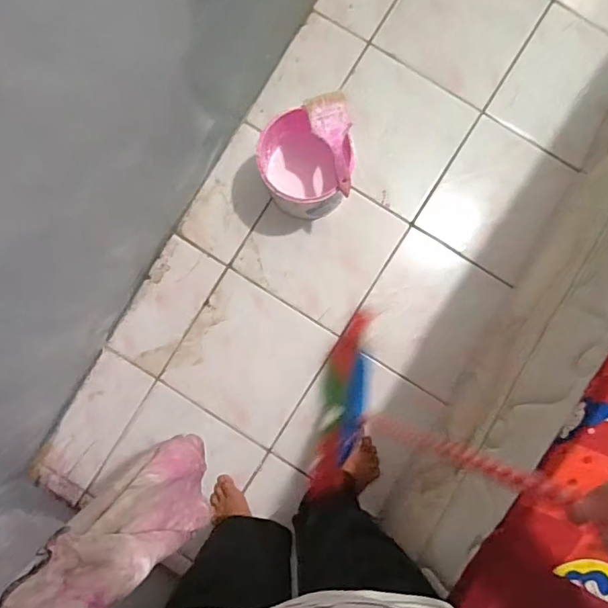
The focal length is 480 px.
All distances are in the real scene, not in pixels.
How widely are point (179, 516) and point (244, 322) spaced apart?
16.98 inches

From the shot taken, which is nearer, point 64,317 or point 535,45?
point 64,317

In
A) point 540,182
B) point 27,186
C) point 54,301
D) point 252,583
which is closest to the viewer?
point 27,186

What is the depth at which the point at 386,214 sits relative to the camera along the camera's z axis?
3.367 feet

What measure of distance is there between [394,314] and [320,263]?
0.189m

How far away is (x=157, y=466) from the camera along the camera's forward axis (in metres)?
0.676

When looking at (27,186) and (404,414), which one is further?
(404,414)

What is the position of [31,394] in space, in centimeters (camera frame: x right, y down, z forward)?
(-47.7, 15.9, 84.9)

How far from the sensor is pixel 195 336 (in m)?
1.018

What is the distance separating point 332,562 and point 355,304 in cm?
48.6

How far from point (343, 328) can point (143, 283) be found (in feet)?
1.421

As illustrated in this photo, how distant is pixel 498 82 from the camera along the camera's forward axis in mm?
1009

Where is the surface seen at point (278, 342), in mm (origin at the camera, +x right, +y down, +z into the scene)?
(-55, 84, 1042)

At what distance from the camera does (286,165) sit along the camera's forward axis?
98.3cm

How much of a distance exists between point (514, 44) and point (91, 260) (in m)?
0.951

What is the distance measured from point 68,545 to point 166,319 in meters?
0.637

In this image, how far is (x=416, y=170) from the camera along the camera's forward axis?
1.016 m

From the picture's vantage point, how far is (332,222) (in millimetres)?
1037

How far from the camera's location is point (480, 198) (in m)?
1.035

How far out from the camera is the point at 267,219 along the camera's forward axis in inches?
40.79

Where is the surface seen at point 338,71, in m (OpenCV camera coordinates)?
(0.072, -0.490, 1.021)

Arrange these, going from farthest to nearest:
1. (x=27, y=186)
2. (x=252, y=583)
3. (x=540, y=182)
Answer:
(x=540, y=182) > (x=252, y=583) > (x=27, y=186)

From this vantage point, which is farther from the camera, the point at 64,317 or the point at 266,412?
the point at 266,412
